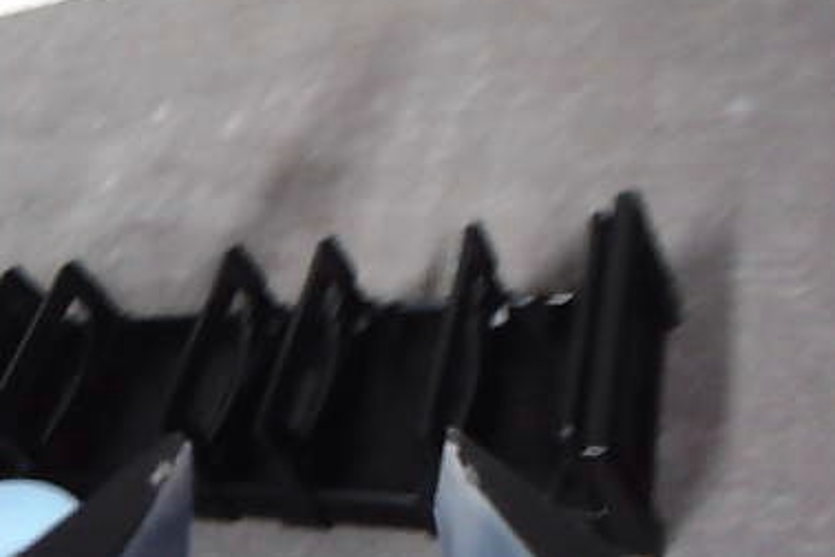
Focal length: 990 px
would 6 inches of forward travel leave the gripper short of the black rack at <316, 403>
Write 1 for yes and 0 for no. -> 1
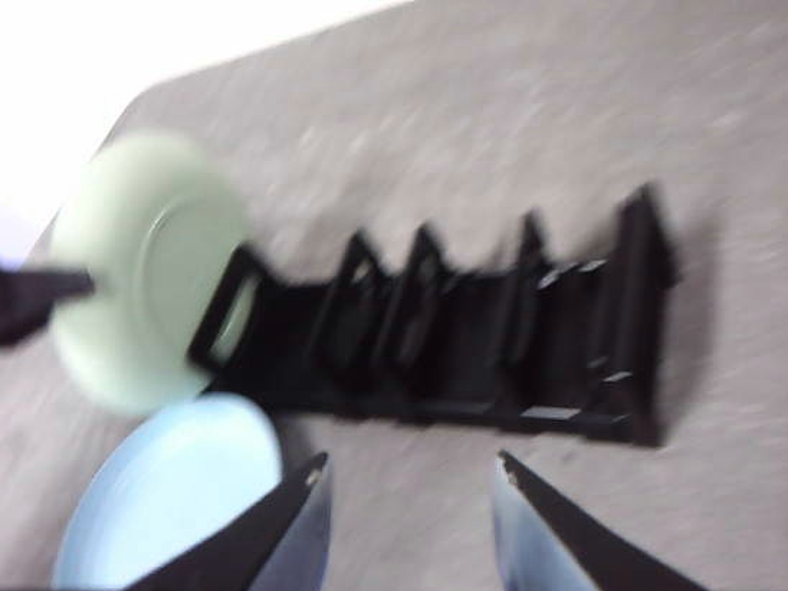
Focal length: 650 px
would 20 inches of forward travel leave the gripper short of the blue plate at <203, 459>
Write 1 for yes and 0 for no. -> 0
